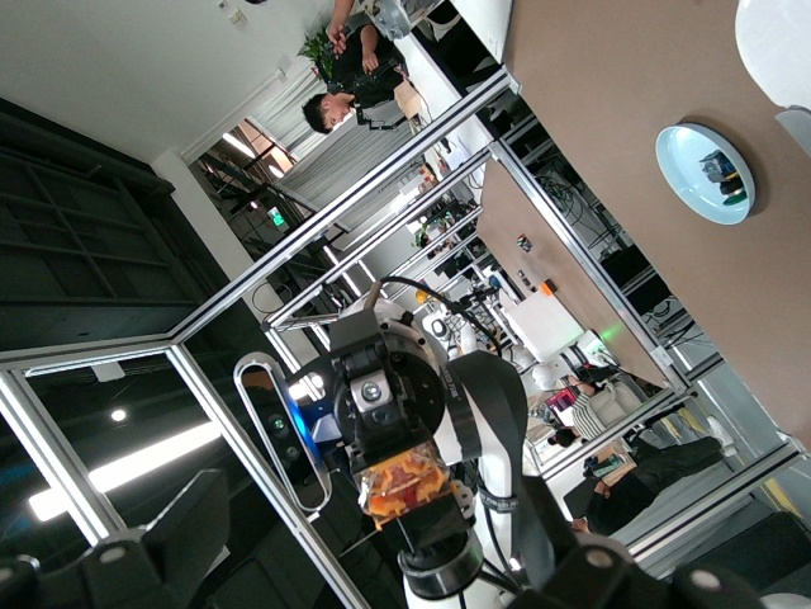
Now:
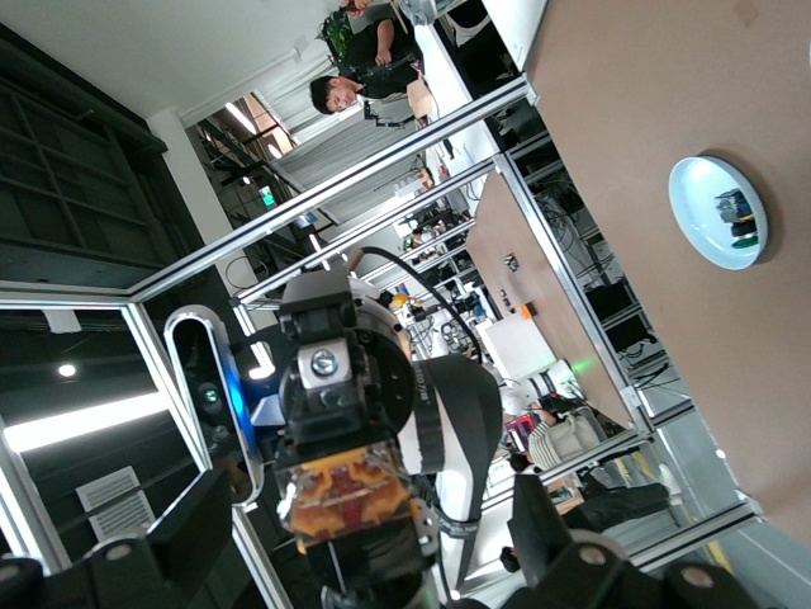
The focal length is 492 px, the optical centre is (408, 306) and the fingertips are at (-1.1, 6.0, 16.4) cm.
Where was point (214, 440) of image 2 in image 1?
[288, 460]
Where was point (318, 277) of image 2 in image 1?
[354, 321]
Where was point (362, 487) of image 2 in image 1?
[414, 477]
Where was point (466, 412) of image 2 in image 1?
[494, 402]
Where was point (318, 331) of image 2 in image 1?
[362, 367]
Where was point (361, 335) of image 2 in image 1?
[393, 357]
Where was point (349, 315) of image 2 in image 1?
[382, 350]
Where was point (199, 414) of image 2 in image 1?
[272, 440]
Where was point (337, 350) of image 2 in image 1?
[379, 380]
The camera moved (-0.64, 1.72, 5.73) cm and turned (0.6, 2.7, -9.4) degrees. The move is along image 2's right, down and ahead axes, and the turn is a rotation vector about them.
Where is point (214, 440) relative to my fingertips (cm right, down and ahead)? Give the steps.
Same point in image 1: (288, 460)
Lens distortion: small
Corrected for the turn = (288, 460) rotated by (-0.6, -2.7, 9.4) degrees = (238, 444)
Disparity in x = 238 - 214 = 24 px
Pixels from centre = 238 - 408 = -170 px
Depth = (focal length × move right - pixels from centre × move ahead) / disparity = (492 × (-0.64) - (-170) × 5.73) / 24 = (-314.88 - (-974.1)) / 24 = 659.22 / 24 = 27.5 cm
Right of the camera = (x - centre x) × depth / focal length = (214 - 408) × 27.5 / 492 = -10.8 cm
Down from the camera = (y - centre y) × depth / focal length = (440 - 306) × 27.5 / 492 = 7.5 cm
Offset = (right, down, depth) - fingertips = (-10.8, 7.5, 27.5) - (-1.1, 6.0, 16.4) = (-9.7, 1.5, 11.1) cm
Between the fingers? no
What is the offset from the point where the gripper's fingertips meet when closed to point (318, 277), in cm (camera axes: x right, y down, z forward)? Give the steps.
Same point in image 1: (354, 321)
Lens distortion: small
Corrected for the turn = (354, 321) rotated by (-0.6, -2.7, 9.4) degrees = (328, 315)
Disparity in y = 315 - 277 = 38 px
Pixels from centre = 315 - 306 = 9 px
Depth = (focal length × move down - pixels from centre × move ahead) / disparity = (492 × 1.72 - 9 × 5.73) / 38 = (846.24 - 51.57) / 38 = 794.67 / 38 = 20.9 cm
Right of the camera = (x - centre x) × depth / focal length = (318 - 408) × 20.9 / 492 = -3.8 cm
Down from the camera = (y - centre y) × depth / focal length = (277 - 306) × 20.9 / 492 = -1.2 cm
Offset = (right, down, depth) - fingertips = (-3.8, -1.2, 20.9) - (-1.1, 6.0, 16.4) = (-2.7, -7.2, 4.5) cm
Between the fingers? no
